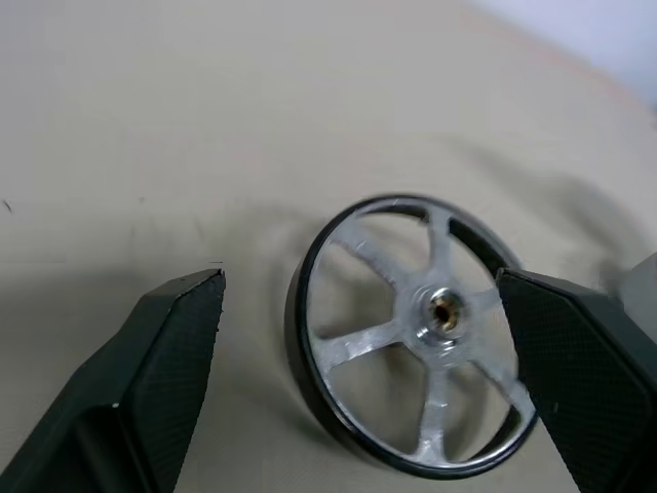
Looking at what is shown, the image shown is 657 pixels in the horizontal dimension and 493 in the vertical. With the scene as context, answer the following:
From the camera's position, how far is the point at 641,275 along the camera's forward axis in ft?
0.678

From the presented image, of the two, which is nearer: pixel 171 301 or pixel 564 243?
pixel 171 301

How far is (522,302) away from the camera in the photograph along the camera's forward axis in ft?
0.297

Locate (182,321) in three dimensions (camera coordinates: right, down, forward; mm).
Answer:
(-27, 13, 73)

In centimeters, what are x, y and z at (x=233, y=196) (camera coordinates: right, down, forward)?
(-3.6, -1.9, 15.0)

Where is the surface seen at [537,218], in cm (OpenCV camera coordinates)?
(12.5, -1.9, 24.1)

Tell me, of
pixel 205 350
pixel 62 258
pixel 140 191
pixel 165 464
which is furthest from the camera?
pixel 140 191

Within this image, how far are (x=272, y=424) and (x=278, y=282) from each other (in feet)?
0.153

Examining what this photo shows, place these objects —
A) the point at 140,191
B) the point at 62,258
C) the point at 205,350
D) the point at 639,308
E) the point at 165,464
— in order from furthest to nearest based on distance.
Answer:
the point at 639,308 → the point at 140,191 → the point at 62,258 → the point at 205,350 → the point at 165,464

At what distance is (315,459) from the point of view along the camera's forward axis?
0.103m

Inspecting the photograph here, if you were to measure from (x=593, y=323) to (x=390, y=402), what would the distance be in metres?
0.071

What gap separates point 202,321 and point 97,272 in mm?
48

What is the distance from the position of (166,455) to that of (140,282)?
0.061 m

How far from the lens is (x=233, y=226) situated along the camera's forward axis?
141 mm

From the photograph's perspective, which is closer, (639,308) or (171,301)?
(171,301)

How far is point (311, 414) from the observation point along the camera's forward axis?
11.0 cm

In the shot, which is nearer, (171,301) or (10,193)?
(171,301)

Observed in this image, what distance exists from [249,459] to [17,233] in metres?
0.088

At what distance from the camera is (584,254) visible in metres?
0.238

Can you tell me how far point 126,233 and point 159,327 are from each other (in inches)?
2.71

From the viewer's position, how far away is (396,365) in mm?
133

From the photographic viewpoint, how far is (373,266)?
124mm

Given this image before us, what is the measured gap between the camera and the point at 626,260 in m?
0.255
